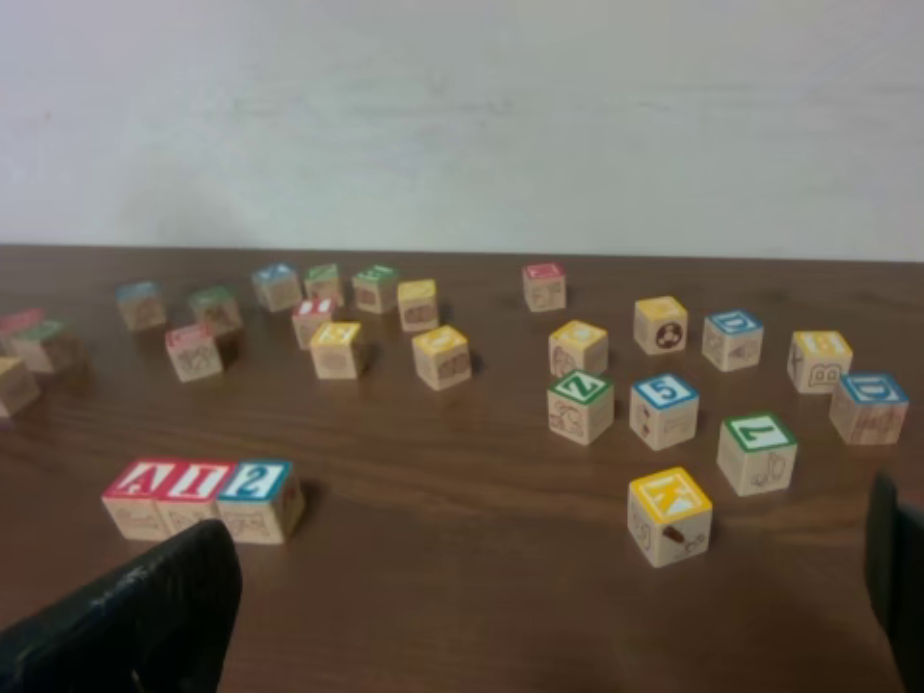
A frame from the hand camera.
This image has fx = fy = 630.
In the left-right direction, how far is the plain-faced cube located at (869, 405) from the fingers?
Right: 0.184 metres.
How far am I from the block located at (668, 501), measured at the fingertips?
Around 0.213 metres.
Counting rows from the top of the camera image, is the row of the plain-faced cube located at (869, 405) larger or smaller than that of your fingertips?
Smaller.
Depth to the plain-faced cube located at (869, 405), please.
Around 0.351 metres.
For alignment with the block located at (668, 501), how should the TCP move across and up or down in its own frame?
Right: 0.060 metres and down: 0.119 metres.
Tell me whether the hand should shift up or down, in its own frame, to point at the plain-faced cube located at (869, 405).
Down.
